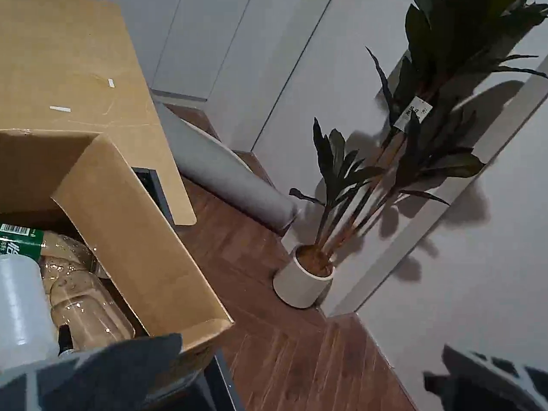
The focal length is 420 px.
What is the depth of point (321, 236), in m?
1.823
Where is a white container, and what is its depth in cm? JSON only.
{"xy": [297, 286], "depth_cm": 187.8}
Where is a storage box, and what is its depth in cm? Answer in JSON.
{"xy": [25, 177], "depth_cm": 48.6}
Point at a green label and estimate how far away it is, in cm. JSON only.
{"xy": [2, 239], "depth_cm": 44.7}
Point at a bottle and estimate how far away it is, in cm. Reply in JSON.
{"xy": [83, 304], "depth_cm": 46.5}
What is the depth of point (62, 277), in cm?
47.7
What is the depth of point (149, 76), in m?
2.578
